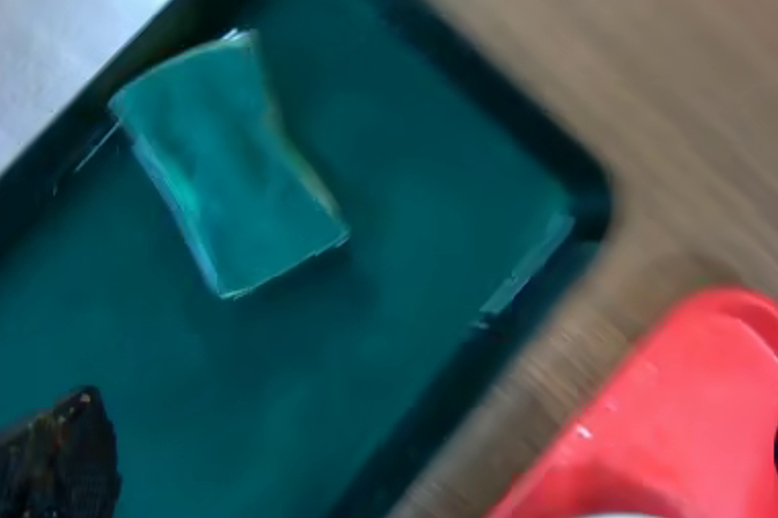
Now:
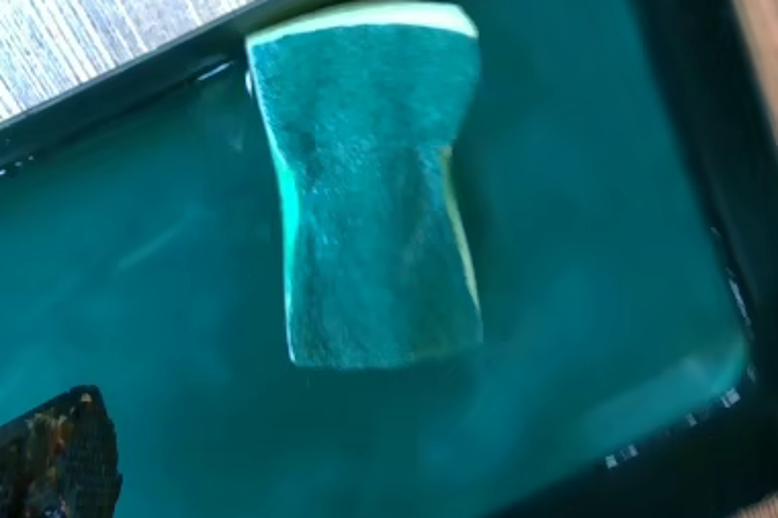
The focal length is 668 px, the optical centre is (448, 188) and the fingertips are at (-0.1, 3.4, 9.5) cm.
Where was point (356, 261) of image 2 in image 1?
[237, 209]
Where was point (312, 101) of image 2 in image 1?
[163, 117]
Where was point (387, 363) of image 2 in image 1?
[289, 267]
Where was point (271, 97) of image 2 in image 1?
[138, 125]
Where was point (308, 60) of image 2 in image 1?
[151, 95]
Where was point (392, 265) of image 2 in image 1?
[261, 203]
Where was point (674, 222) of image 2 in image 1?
[461, 117]
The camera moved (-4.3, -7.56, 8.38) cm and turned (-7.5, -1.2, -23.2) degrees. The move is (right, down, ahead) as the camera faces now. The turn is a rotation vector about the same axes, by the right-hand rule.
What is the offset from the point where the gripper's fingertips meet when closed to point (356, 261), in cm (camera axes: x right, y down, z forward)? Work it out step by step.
Same point in image 1: (237, 209)
Lens distortion: small
Without the rotation = (237, 209) rotated by (7.5, 1.2, 23.2) degrees = (276, 41)
Shift in y = 41 - 261 = -220 px
Pixels from centre = 41 - 188 = -147 px
Depth = (focal length × move down - pixels from centre × move ahead) / shift = (668 × (-7.56) - (-147) × 8.38) / (-220) = (-5050.08 - (-1231.86)) / (-220) = -3818.22 / (-220) = 17.4 cm
Right of the camera = (x - centre x) × depth / focal length = (356 - 448) × 17.4 / 668 = -2.4 cm
Down from the camera = (y - centre y) × depth / focal length = (261 - 188) × 17.4 / 668 = 1.9 cm
From the fingertips = (right, down, depth) - fingertips = (-2.4, 1.9, 17.4) - (-0.1, 3.4, 9.5) = (-2.3, -1.5, 7.9) cm
Between the fingers? no
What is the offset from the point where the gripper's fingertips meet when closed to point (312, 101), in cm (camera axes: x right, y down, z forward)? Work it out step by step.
Same point in image 1: (163, 117)
Lens distortion: small
Without the rotation = (163, 117) rotated by (7.5, 1.2, 23.2) degrees = (240, -78)
Shift in y = -78 - 101 = -179 px
Pixels from centre = -78 - 188 = -266 px
Depth = (focal length × move down - pixels from centre × move ahead) / shift = (668 × (-7.56) - (-266) × 8.38) / (-179) = (-5050.08 - (-2229.08)) / (-179) = -2821 / (-179) = 15.8 cm
Right of the camera = (x - centre x) × depth / focal length = (312 - 448) × 15.8 / 668 = -3.2 cm
Down from the camera = (y - centre y) × depth / focal length = (101 - 188) × 15.8 / 668 = -2.1 cm
From the fingertips = (right, down, depth) - fingertips = (-3.2, -2.1, 15.8) - (-0.1, 3.4, 9.5) = (-3.1, -5.5, 6.3) cm
Between the fingers? no
